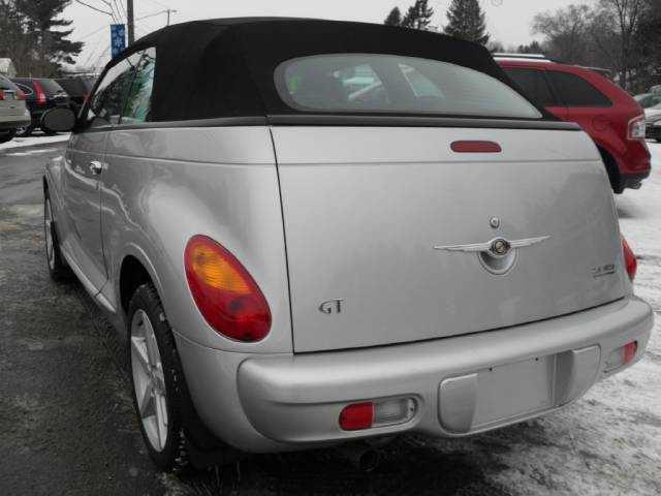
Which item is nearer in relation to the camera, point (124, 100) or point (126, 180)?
point (126, 180)

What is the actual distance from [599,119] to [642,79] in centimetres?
4452

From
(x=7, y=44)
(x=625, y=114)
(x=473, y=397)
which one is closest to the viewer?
(x=473, y=397)

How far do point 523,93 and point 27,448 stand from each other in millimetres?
2451

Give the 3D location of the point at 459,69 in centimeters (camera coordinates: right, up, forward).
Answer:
(54, 75, 266)

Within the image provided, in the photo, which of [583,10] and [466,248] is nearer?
[466,248]

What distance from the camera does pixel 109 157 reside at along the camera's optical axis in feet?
9.11

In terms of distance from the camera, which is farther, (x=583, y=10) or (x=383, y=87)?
(x=583, y=10)

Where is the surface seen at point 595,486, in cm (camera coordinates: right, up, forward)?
(93, -84, 223)

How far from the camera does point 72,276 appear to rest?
15.0 ft

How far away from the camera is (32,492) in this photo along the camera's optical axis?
2164 millimetres

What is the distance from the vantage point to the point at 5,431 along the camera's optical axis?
2551 millimetres

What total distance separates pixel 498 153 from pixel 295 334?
878 mm

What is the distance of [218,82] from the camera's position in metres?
2.18

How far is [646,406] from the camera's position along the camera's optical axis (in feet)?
9.27

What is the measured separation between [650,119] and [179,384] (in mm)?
19776

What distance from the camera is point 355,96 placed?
7.46ft

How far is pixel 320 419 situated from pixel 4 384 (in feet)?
6.42

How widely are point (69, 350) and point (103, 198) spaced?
107 centimetres

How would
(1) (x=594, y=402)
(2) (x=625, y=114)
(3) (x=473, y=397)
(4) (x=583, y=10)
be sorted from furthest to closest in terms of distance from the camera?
(4) (x=583, y=10), (2) (x=625, y=114), (1) (x=594, y=402), (3) (x=473, y=397)

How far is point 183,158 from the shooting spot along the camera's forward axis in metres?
2.07

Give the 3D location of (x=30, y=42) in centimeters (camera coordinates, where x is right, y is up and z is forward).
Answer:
(-1930, 1319, 4084)

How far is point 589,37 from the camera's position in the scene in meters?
63.4
